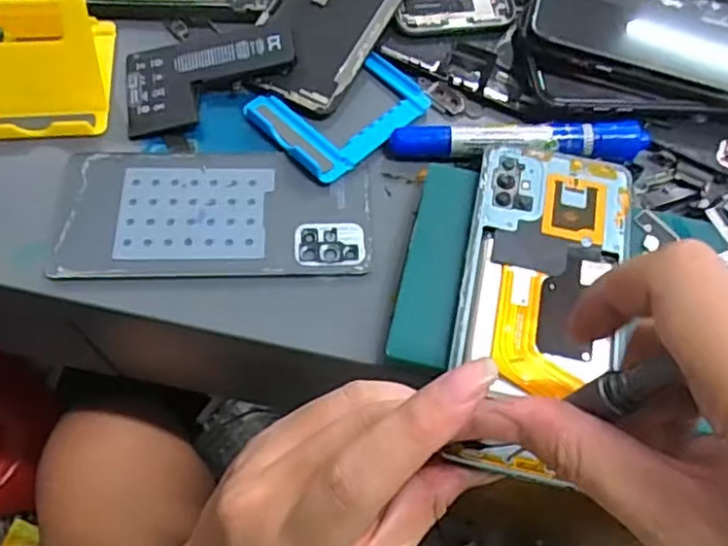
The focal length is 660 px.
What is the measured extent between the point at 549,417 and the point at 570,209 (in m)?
0.14

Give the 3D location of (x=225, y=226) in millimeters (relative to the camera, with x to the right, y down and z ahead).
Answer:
(-71, -23, 333)

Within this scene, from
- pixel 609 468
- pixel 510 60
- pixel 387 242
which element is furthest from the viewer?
pixel 510 60

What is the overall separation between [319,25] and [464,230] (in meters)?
0.15

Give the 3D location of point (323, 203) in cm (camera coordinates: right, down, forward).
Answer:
(-2.1, -3.6, 34.2)

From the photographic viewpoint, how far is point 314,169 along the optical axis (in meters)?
0.34

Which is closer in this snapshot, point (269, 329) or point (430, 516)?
point (430, 516)

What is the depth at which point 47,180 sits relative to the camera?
1.120 ft

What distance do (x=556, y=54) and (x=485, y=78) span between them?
0.135 ft

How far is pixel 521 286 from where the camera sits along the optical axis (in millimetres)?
299

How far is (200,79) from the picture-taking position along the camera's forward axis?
36.1cm

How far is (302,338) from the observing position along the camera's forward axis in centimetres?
30.9

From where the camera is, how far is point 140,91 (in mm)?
363

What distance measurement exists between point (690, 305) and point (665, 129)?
0.749ft

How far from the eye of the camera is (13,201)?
337 mm

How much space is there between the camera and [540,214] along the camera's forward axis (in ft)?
1.05

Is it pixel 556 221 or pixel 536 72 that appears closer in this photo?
pixel 556 221

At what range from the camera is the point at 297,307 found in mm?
316

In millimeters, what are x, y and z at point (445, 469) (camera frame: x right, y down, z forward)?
(33, 79, 266)

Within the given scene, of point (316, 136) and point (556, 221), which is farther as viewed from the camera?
point (316, 136)

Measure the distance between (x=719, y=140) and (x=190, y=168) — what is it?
0.29 m

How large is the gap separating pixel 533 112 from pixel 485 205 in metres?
0.08

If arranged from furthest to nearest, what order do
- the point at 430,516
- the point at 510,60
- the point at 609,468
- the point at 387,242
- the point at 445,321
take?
the point at 510,60, the point at 387,242, the point at 445,321, the point at 430,516, the point at 609,468
